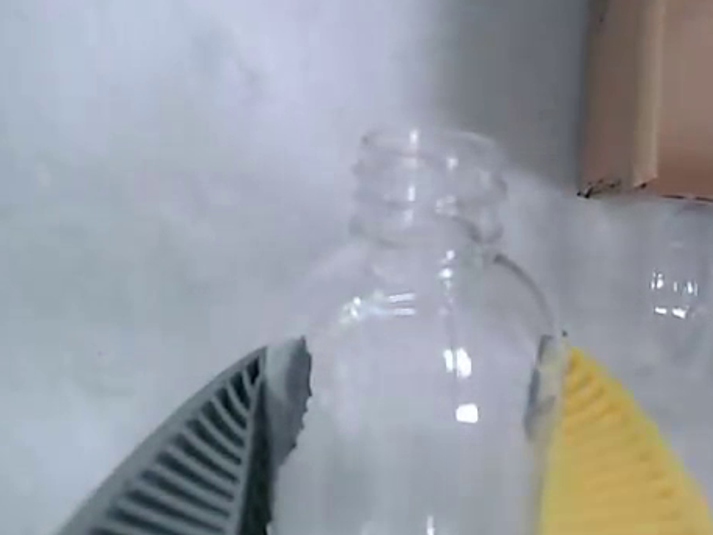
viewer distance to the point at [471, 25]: 0.18 m
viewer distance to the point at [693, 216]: 0.17 m
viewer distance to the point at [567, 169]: 0.18 m
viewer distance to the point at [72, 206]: 0.19 m
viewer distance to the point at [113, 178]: 0.19 m
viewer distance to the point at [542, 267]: 0.18 m
